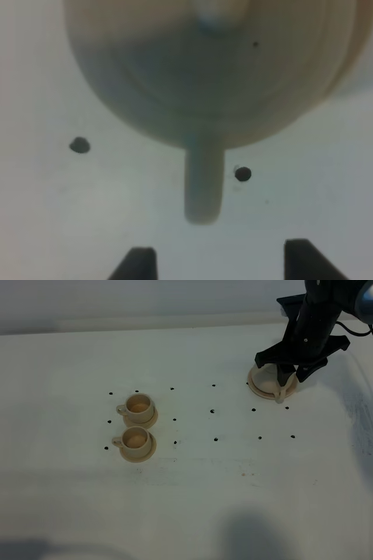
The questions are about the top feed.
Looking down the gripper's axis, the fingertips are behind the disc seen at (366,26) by 9.4 cm.
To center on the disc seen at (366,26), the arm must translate right.
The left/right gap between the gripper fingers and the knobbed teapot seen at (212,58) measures 0.6 cm right.
